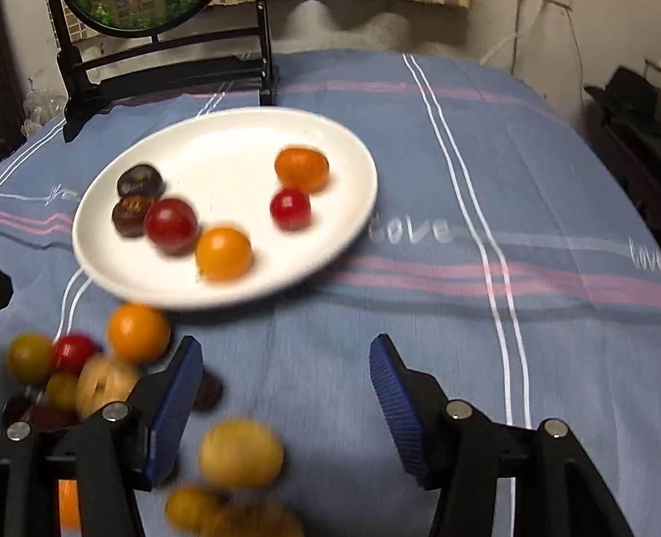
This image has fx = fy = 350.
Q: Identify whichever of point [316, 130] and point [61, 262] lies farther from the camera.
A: point [316, 130]
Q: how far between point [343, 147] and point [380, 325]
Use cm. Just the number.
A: 17.2
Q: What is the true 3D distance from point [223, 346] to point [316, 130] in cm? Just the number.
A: 22.5
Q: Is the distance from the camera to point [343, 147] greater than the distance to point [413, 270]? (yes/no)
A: Yes.
